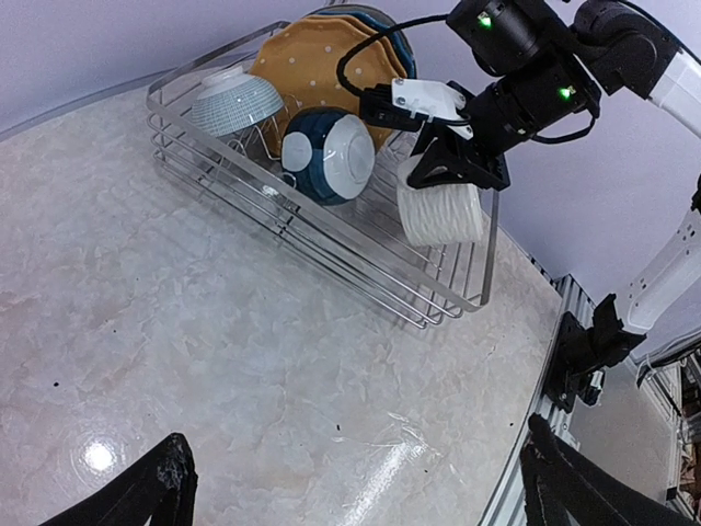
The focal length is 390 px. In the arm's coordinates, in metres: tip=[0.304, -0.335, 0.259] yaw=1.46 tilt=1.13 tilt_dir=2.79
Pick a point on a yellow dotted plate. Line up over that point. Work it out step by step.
Yellow dotted plate: pixel (298, 59)
Going straight down, the gripper lands at: (222, 481)
Error right in the image ≈ -0.010 m, ignoring height (the point only appears right of the landing spot because of the viewpoint)
Error up in the image ≈ 0.434 m
Image right, in the arm's axes = (cos(yaw), sin(yaw)) = (cos(1.46), sin(1.46)) = (0.111, 0.994)
Image up, in the arm's axes = (-sin(yaw), cos(yaw)) = (-0.994, 0.111)
Move = error right × image right + error up × image up = -0.010 × (0.111, 0.994) + 0.434 × (-0.994, 0.111) = (-0.433, 0.038) m
Target = tip + move = (0.304, -0.335) + (-0.433, 0.038) = (-0.129, -0.297) m
Length of the move = √((-0.433)² + 0.038²) = 0.435 m
Lined up already (within 0.02 m)? 0.435 ≥ 0.02, so no
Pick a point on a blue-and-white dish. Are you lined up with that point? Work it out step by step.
Blue-and-white dish: pixel (237, 99)
Going straight down, the gripper lands at: (222, 481)
Error right in the image ≈ -0.061 m, ignoring height (the point only appears right of the landing spot because of the viewpoint)
Error up in the image ≈ 0.332 m
Image right, in the arm's axes = (cos(yaw), sin(yaw)) = (cos(1.46), sin(1.46)) = (0.111, 0.994)
Image up, in the arm's axes = (-sin(yaw), cos(yaw)) = (-0.994, 0.111)
Move = error right × image right + error up × image up = -0.061 × (0.111, 0.994) + 0.332 × (-0.994, 0.111) = (-0.337, -0.024) m
Target = tip + move = (0.304, -0.335) + (-0.337, -0.024) = (-0.033, -0.359) m
Length of the move = √((-0.337)² + (-0.024)²) = 0.338 m
Lined up (within 0.02 m)? 0.338 ≥ 0.02, so no
